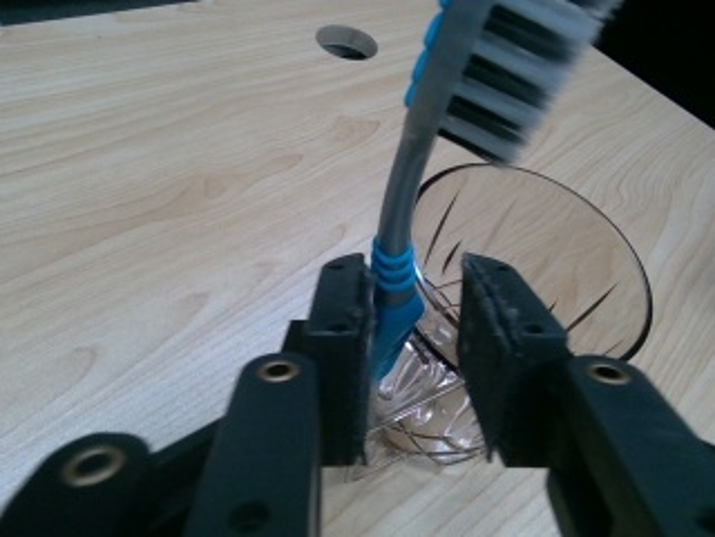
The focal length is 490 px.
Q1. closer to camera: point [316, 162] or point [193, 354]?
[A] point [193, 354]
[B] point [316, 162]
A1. [A]

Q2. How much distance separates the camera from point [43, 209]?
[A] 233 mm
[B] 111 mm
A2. [A]

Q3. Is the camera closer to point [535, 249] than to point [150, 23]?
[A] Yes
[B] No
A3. [A]

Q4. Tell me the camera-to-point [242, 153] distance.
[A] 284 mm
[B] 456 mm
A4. [A]

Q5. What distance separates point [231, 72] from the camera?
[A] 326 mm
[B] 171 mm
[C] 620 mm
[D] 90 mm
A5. [A]

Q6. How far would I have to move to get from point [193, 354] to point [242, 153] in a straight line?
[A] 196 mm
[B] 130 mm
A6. [B]

